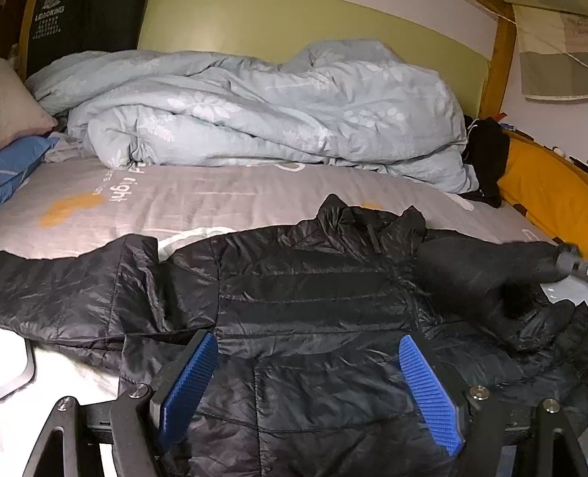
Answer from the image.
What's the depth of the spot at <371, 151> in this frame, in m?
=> 0.631
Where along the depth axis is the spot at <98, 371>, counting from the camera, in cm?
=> 17.7
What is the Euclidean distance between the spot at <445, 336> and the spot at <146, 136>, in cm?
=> 64.1
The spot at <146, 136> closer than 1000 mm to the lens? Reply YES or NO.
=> YES
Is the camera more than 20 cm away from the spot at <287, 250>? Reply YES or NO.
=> YES
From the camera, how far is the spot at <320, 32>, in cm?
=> 78.9
